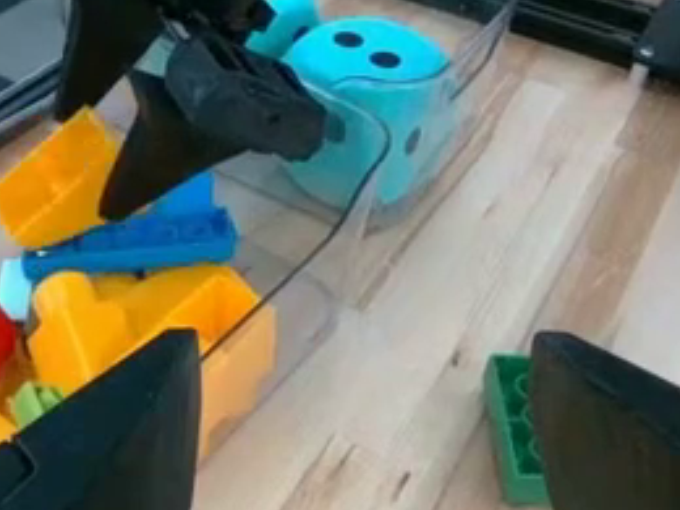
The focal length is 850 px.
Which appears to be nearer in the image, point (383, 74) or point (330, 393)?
point (330, 393)

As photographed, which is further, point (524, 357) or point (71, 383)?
point (524, 357)

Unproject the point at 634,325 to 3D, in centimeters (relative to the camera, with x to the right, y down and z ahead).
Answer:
(15.2, 3.6, 44.9)

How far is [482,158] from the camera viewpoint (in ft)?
1.791

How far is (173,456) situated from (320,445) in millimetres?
299

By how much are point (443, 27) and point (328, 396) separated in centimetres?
36.0

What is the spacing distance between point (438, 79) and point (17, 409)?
264mm

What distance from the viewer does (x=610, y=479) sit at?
8.6 cm

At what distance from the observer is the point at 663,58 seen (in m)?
0.606

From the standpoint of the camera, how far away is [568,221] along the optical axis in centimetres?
50.7

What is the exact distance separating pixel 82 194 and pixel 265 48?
0.151 m

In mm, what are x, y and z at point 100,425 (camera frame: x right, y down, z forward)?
(-22, 15, 77)

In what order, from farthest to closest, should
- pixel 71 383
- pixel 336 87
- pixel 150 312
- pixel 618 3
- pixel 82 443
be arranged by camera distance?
1. pixel 618 3
2. pixel 336 87
3. pixel 150 312
4. pixel 71 383
5. pixel 82 443

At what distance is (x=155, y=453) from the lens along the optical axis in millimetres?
81

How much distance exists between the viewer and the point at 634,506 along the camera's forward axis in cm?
8.2

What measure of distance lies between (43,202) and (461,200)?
0.806 feet

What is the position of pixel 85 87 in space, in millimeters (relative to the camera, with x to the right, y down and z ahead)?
(-120, -78, 388)

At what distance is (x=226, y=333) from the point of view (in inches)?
12.68

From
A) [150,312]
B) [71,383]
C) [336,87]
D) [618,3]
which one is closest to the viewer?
[71,383]

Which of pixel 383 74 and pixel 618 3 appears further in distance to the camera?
pixel 618 3

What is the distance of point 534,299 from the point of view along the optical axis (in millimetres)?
457

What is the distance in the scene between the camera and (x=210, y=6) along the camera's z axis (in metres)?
0.322
